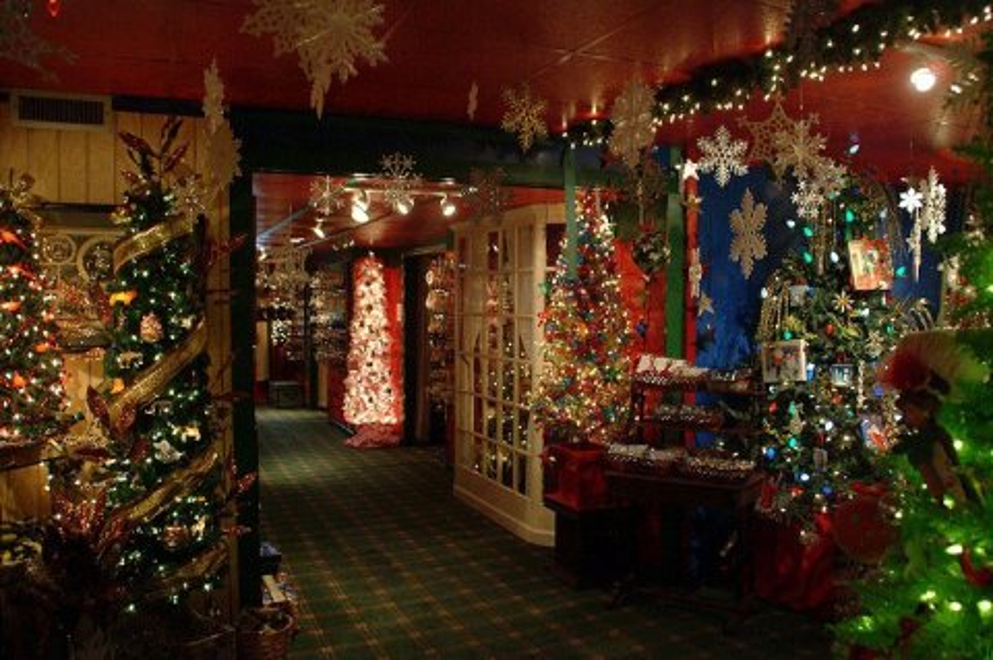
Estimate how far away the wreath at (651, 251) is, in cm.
475.8
